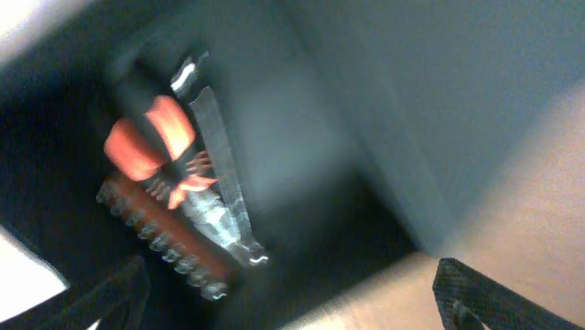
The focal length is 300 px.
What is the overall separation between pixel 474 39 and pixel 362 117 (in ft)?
0.33

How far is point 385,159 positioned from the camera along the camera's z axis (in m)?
0.24

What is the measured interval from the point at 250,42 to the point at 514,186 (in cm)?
25.4

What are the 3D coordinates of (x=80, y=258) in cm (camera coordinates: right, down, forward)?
(-12.7, 5.6, 17.6)

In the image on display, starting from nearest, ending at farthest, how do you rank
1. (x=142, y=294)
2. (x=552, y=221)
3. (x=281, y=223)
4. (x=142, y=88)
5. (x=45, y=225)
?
(x=142, y=294) → (x=45, y=225) → (x=142, y=88) → (x=281, y=223) → (x=552, y=221)

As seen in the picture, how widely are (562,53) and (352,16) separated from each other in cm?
16.9

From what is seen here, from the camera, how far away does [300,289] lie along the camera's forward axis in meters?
0.21

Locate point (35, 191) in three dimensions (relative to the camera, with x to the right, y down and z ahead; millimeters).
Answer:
(-153, 15, 173)

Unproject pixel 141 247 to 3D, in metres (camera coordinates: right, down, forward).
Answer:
(-0.114, 0.062, 0.221)

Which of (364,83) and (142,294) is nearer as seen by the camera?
(142,294)

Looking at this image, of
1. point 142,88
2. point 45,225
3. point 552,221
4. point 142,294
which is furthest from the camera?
point 552,221

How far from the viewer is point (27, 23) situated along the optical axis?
19.0cm

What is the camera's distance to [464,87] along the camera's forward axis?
0.756 ft

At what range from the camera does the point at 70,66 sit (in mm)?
168

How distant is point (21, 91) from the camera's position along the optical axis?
15.6cm

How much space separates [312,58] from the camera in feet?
0.70

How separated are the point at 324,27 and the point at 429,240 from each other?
20.2 cm

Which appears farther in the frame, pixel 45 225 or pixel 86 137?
pixel 86 137

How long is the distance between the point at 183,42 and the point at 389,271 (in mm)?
200

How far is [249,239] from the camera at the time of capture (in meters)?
0.24

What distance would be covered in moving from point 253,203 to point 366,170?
0.313ft

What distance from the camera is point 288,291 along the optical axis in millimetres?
212

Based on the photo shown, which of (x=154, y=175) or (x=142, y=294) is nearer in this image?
(x=142, y=294)
